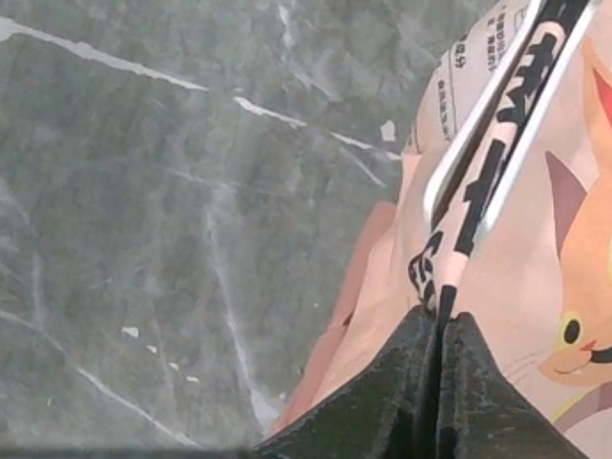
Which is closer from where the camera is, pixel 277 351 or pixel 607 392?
pixel 607 392

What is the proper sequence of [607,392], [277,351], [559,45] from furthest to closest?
[277,351]
[607,392]
[559,45]

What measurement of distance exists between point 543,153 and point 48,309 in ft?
0.721

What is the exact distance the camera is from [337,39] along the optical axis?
326mm

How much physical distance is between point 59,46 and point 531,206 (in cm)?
23.3

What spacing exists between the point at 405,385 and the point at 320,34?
245 millimetres

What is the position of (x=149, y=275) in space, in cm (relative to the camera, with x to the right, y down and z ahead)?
(-5.9, 1.8, 32.4)

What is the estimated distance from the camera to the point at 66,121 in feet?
1.100

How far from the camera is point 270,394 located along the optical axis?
31.2 centimetres

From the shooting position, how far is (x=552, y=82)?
151 millimetres

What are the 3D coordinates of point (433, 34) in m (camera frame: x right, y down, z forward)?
(0.054, -0.083, 0.322)

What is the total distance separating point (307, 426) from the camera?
9.3 cm

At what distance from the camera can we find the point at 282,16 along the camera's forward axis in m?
0.330

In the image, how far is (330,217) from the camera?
1.041ft

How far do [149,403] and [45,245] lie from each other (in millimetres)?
75

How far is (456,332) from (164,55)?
0.779 ft

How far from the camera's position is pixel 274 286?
317 mm

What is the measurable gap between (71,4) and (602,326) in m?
0.257

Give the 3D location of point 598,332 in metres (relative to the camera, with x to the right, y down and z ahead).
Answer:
(0.075, 0.027, 0.186)

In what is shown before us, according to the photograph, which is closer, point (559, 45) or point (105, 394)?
point (559, 45)

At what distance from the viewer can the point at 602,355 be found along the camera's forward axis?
7.56 inches

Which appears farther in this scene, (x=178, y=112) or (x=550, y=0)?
(x=178, y=112)

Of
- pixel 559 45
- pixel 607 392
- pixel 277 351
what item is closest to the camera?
pixel 559 45
